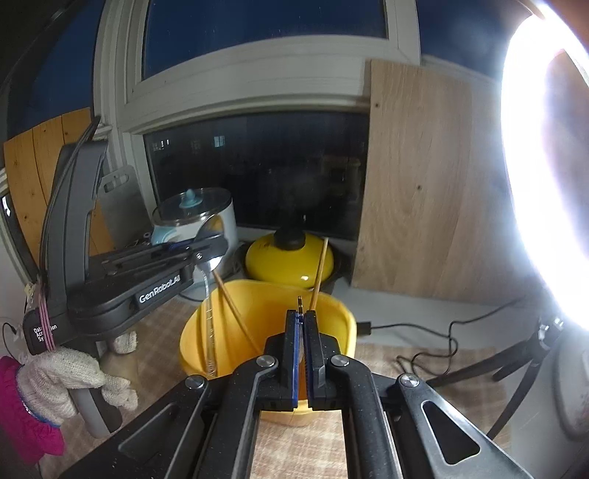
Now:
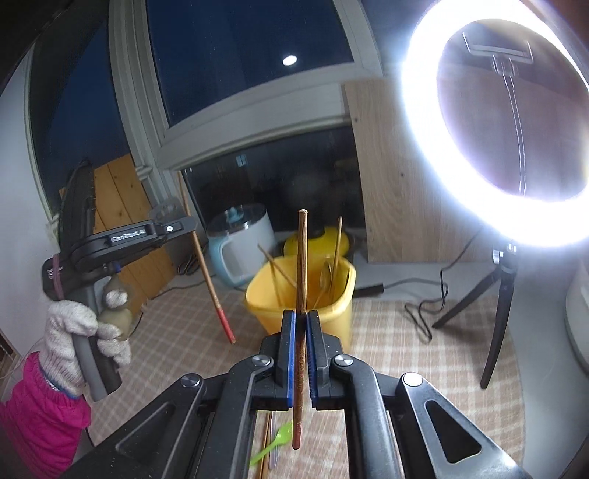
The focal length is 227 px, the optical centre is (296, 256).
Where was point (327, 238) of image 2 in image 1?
[307, 252]
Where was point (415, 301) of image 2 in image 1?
[408, 352]
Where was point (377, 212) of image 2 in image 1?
[377, 228]
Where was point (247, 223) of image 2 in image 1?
[204, 214]
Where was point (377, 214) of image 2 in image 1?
[375, 230]
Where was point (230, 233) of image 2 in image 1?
[181, 224]
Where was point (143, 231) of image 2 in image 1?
moved
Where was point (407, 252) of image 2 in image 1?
[401, 282]
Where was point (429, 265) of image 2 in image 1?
[423, 300]
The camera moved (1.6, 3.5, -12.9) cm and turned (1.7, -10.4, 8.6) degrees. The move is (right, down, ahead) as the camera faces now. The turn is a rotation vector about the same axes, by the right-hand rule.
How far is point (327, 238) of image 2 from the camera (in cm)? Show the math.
Same point in image 1: (307, 252)
Lens distortion: small
Corrected for the turn = (307, 252) rotated by (-1.7, 10.4, -8.6) degrees = (349, 254)
Shift in x = 349 - 327 = 22 px
Pixels from centre = 349 - 296 = 53 px
Depth = (focal length · move right - pixels from centre · move ahead) / shift = (227 · 1.6 - 53 · (-12.9)) / 22 = (363.2 - (-683.7)) / 22 = 1046.9 / 22 = 47.6 cm
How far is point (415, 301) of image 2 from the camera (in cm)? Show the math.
Same point in image 1: (408, 352)
Lens distortion: too large to triangulate
Estimated depth ≈ 39.6 cm
